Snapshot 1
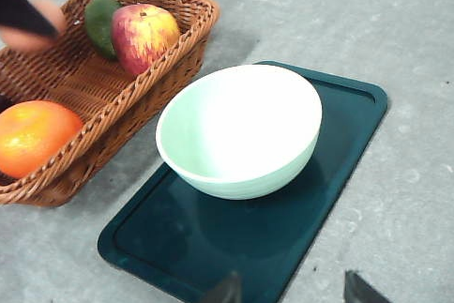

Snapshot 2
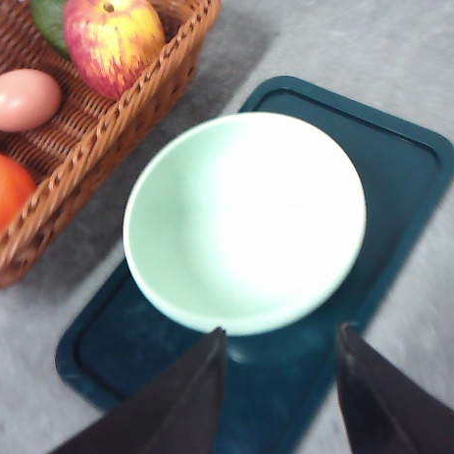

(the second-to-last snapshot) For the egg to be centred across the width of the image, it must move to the right.
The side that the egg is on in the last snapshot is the left.
